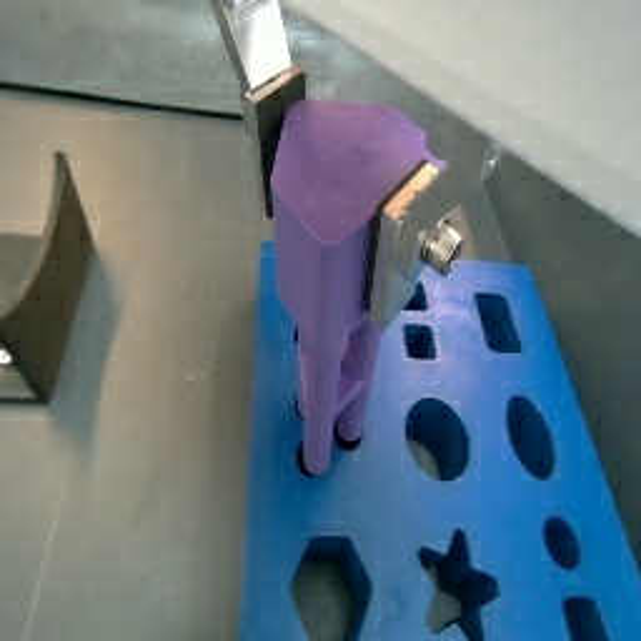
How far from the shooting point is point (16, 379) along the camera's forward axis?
27.8 cm

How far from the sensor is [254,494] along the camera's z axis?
22.0 centimetres

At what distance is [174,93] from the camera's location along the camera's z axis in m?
0.448

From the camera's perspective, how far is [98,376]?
29.3cm

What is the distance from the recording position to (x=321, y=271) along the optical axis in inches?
4.88

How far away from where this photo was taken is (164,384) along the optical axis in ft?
0.977

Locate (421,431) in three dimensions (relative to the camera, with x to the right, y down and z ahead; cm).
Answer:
(8.1, 6.2, 29.0)

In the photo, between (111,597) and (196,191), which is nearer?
(111,597)

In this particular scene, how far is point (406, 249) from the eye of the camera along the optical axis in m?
0.118

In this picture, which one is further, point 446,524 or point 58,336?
point 58,336

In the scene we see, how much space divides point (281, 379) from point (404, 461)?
0.086 m

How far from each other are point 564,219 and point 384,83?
23.5 cm

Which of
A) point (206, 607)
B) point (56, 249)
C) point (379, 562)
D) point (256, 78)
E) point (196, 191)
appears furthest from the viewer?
point (196, 191)

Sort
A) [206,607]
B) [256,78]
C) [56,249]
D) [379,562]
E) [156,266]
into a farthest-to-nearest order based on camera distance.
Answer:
[156,266] → [56,249] → [206,607] → [379,562] → [256,78]

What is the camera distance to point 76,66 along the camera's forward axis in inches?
17.11

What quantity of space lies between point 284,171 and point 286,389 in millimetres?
142

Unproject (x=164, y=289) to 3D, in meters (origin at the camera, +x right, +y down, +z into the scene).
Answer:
(-0.129, -0.020, 0.337)

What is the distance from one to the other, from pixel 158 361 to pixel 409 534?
206mm

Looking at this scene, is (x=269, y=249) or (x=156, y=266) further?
(x=156, y=266)

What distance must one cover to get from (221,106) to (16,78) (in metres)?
0.225

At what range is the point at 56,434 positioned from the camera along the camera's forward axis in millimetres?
270

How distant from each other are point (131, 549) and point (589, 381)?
35.7 centimetres

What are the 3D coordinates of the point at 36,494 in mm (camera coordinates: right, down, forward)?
(-180, 85, 251)
